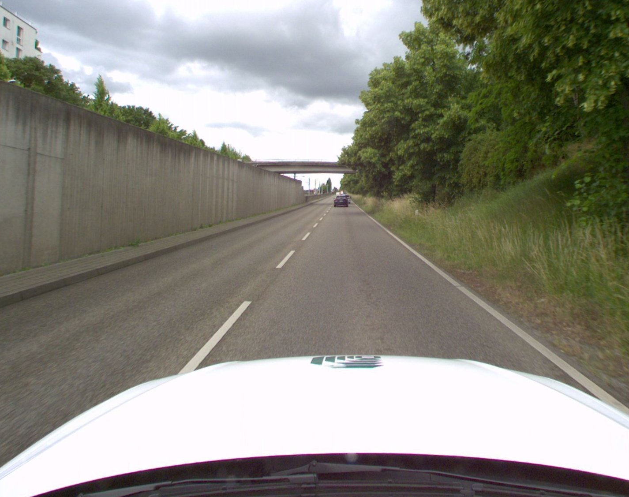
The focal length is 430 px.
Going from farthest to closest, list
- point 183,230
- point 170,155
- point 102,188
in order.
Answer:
point 183,230, point 170,155, point 102,188

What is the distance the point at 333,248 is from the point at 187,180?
6795 millimetres

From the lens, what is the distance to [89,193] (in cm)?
1020

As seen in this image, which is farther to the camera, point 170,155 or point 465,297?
point 170,155

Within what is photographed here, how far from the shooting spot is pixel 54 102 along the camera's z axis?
28.6 ft

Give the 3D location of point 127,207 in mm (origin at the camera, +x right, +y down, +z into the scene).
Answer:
(-5058, -1168, 11933)

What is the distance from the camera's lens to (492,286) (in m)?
7.25

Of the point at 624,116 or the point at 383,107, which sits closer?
the point at 624,116

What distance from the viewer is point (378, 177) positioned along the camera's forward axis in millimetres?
32889

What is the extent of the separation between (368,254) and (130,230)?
663 centimetres

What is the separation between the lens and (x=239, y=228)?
20405 millimetres

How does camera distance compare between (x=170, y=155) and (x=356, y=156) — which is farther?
(x=356, y=156)

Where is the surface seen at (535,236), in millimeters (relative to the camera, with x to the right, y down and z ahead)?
(4265, -246, 8002)

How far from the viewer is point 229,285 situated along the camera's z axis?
7694 millimetres

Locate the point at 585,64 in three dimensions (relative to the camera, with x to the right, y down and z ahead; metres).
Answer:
(3.36, -2.24, 4.86)

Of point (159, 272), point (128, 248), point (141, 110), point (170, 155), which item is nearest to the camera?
point (159, 272)

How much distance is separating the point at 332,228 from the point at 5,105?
14.5m

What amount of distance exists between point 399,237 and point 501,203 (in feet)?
13.4

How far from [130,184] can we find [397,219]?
14.1m

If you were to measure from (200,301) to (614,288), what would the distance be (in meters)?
5.48

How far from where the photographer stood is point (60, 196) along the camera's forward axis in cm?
915

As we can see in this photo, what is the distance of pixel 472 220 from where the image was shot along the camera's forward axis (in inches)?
520

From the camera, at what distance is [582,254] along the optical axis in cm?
605
